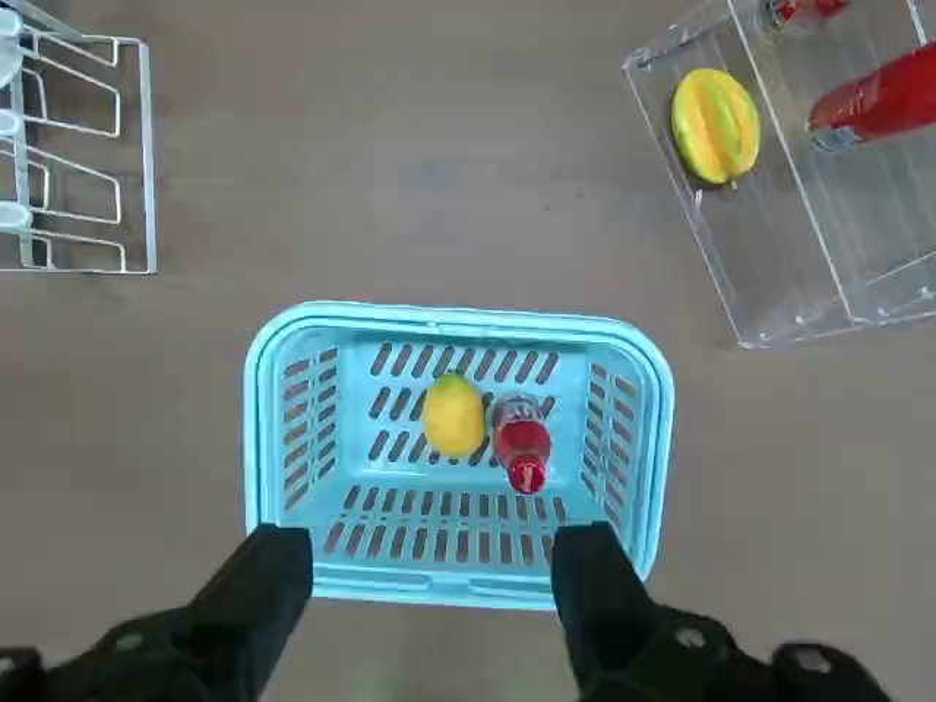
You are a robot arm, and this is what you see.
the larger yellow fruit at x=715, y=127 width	0.077 meters
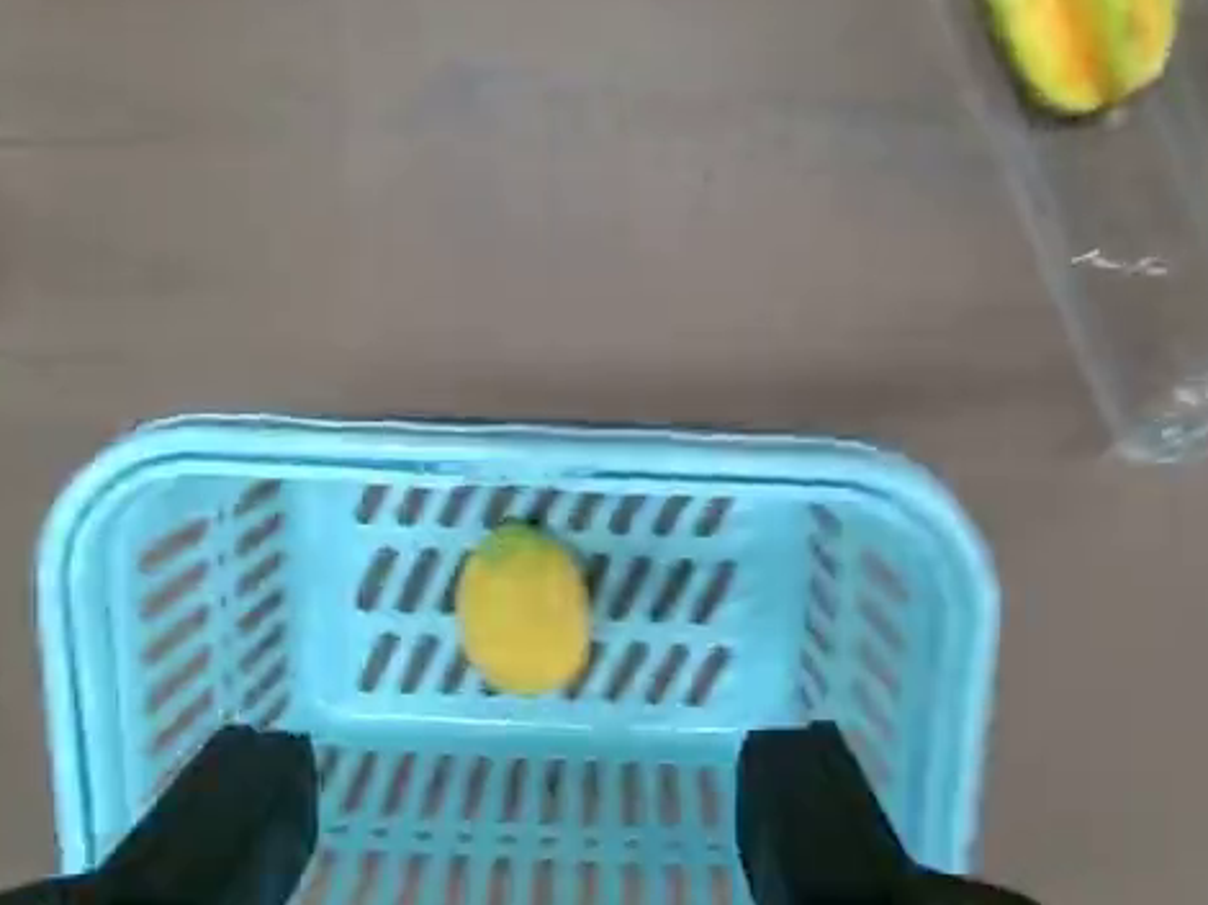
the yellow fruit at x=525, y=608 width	0.064 meters
